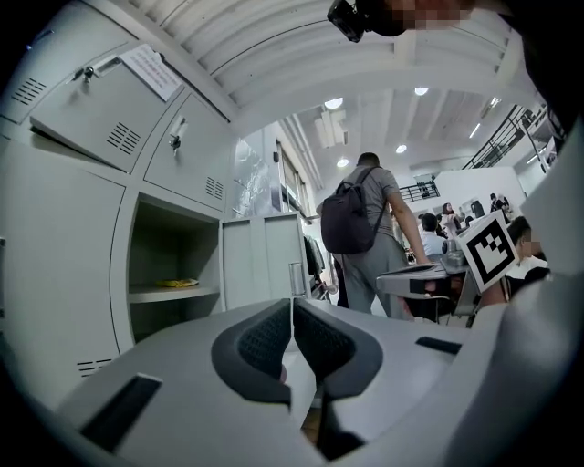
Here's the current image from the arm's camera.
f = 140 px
Depth reading at the spot at pixel (265, 335)? Measure in metres. Round it.
Answer:
0.07
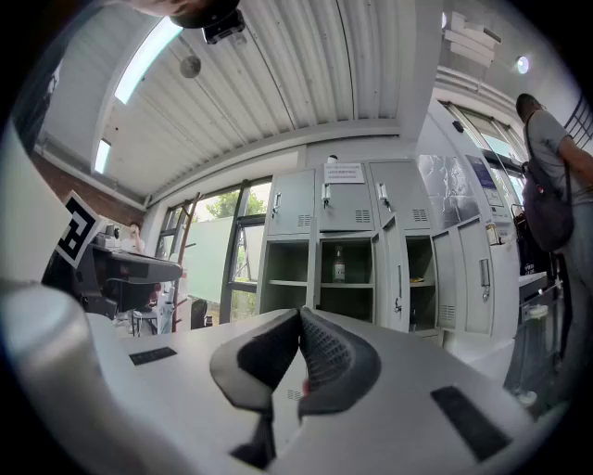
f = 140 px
Depth reading at the spot at pixel (197, 134)? Measure in metres. Round it.
Answer:
1.45
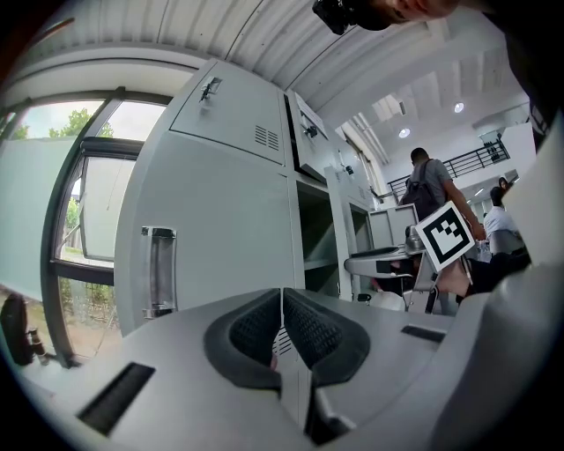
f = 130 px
Depth reading at the spot at pixel (354, 136)? Measure in metres. Round it.
Answer:
3.84
